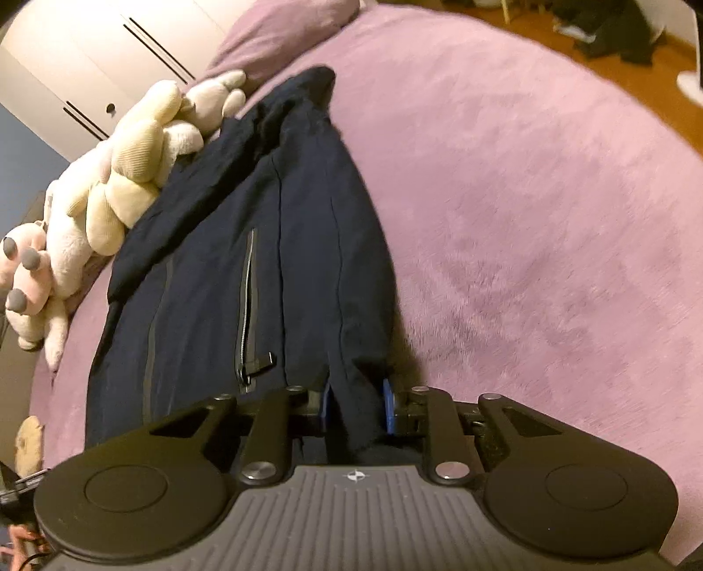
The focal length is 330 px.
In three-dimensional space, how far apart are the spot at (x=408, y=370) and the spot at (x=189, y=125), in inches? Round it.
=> 31 inches
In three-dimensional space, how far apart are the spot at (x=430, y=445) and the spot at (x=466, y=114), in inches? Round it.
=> 10 inches
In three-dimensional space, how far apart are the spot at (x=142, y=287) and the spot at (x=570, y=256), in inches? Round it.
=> 20 inches
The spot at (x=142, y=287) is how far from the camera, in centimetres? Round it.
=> 41 centimetres
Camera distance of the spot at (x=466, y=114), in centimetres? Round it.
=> 22 centimetres
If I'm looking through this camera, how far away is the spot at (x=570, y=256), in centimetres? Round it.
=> 13 centimetres
